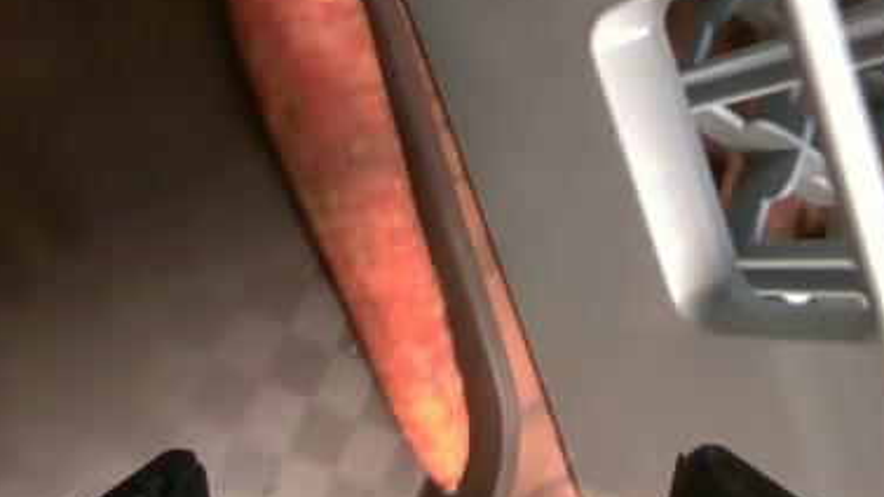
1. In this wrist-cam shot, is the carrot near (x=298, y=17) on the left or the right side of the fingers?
The answer is left.
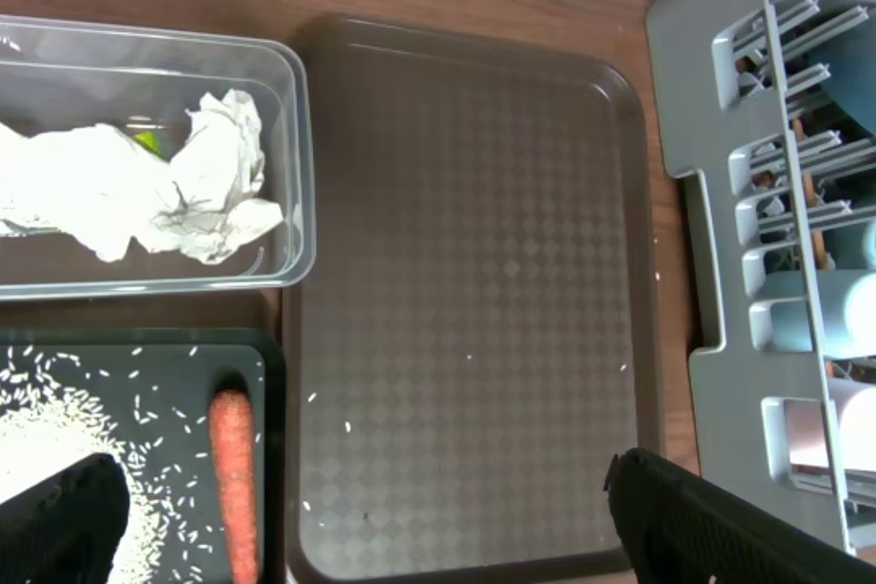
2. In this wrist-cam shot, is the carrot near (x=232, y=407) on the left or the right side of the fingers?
The answer is left.
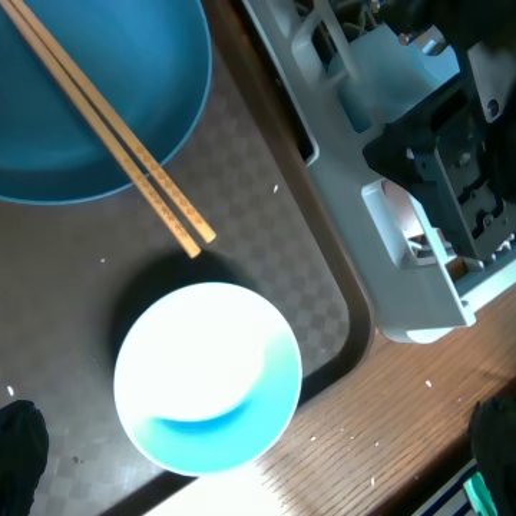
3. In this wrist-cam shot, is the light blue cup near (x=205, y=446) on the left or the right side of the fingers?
The answer is left.
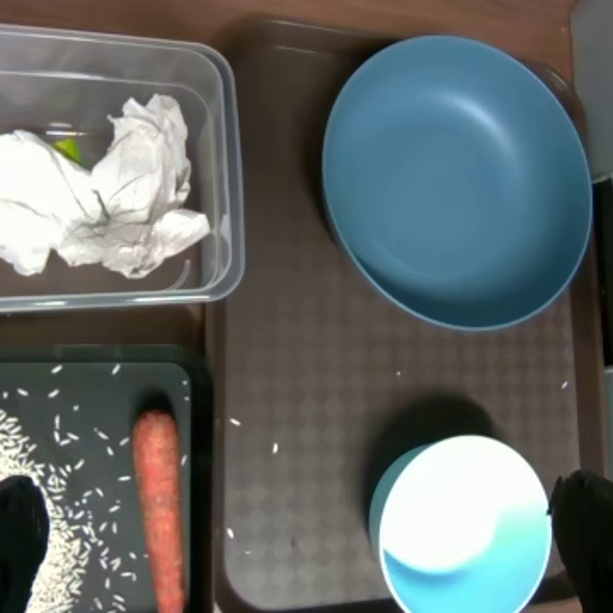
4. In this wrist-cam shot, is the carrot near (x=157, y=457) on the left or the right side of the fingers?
The answer is left.
